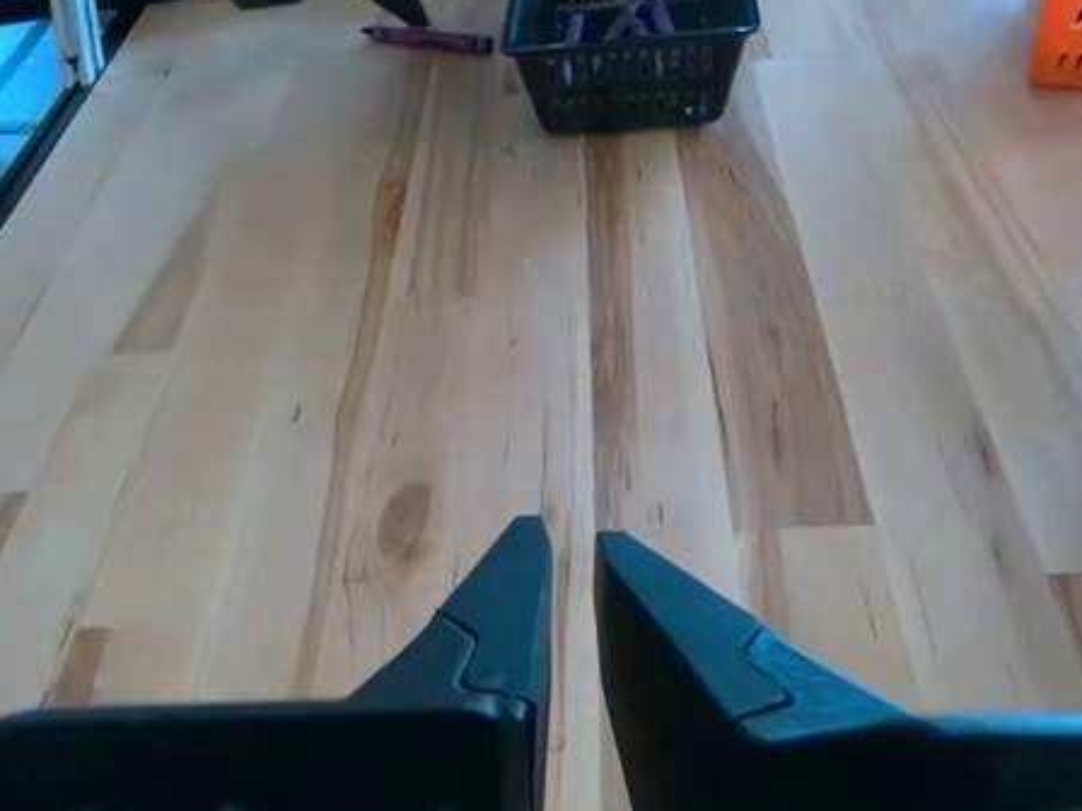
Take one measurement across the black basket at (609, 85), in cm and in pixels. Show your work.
True span ≈ 9.9 cm
Edge pixels: (518, 60), (740, 60)
Span in the image = 740 - 518 = 222 px
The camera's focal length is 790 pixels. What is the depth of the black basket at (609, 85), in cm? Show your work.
Depth = focal length · true span / span in the image = 790 · 9.9 / 222 = 35.2 cm
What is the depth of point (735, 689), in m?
0.064
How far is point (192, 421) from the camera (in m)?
0.316
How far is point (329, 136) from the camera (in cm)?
42.7
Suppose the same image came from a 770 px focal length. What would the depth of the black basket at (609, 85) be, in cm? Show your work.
Depth = focal length · true span / span in the image = 770 · 9.9 / 222 = 34.3 cm
